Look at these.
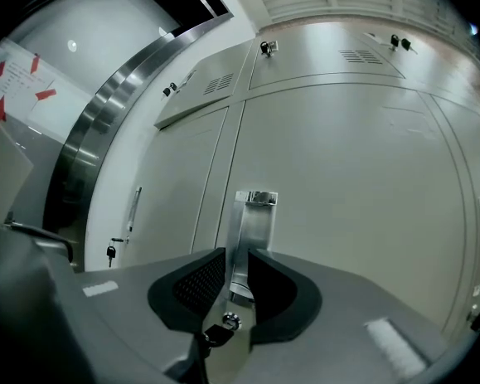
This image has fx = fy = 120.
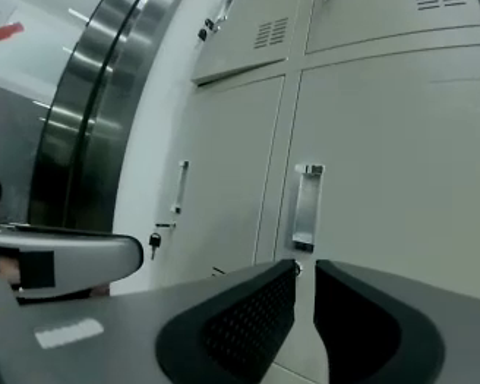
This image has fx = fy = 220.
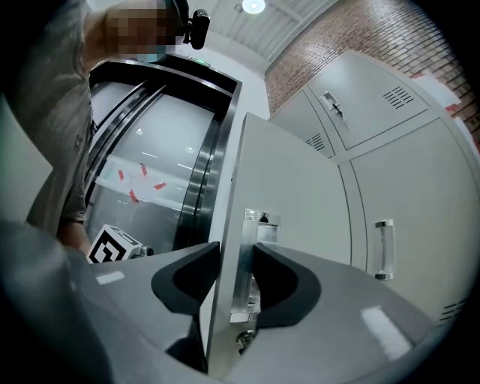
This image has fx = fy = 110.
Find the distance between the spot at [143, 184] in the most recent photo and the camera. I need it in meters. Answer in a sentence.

The depth of the spot at [143, 184] in the most recent photo is 0.692m.

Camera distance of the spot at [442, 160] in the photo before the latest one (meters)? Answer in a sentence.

The spot at [442, 160] in the photo before the latest one is at a depth of 0.155m.

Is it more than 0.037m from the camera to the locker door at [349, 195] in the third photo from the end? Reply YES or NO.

YES

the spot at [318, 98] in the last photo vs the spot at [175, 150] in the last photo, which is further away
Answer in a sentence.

Checking the spot at [318, 98] in the last photo against the spot at [175, 150] in the last photo, the farther from the camera turns out to be the spot at [175, 150] in the last photo.

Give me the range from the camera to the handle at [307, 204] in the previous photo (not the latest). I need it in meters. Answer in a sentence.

The z-distance from the camera to the handle at [307, 204] in the previous photo (not the latest) is 0.266m.

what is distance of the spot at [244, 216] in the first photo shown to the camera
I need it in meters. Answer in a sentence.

The z-distance from the camera to the spot at [244, 216] in the first photo shown is 0.118m.

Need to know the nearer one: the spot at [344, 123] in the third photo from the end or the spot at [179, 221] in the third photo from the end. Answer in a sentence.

Between the spot at [179, 221] in the third photo from the end and the spot at [344, 123] in the third photo from the end, the nearer to the camera turns out to be the spot at [344, 123] in the third photo from the end.

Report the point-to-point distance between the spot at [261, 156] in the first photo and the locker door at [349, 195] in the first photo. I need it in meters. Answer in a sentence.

The actual distance between the spot at [261, 156] in the first photo and the locker door at [349, 195] in the first photo is close to 0.089m.

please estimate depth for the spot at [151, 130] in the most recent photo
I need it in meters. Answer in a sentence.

In camera coordinates, the spot at [151, 130] in the most recent photo has a depth of 0.817m.

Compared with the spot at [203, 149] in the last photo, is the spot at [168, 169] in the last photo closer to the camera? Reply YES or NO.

YES

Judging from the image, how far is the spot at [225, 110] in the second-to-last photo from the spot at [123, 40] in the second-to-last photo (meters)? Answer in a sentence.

Taking depth into account, the spot at [225, 110] in the second-to-last photo and the spot at [123, 40] in the second-to-last photo are 0.300m apart.

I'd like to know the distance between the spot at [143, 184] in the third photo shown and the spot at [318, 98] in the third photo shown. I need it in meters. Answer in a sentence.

A string stretched from the spot at [143, 184] in the third photo shown to the spot at [318, 98] in the third photo shown would measure 1.125m.

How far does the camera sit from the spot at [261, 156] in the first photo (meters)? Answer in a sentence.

The depth of the spot at [261, 156] in the first photo is 0.128m.

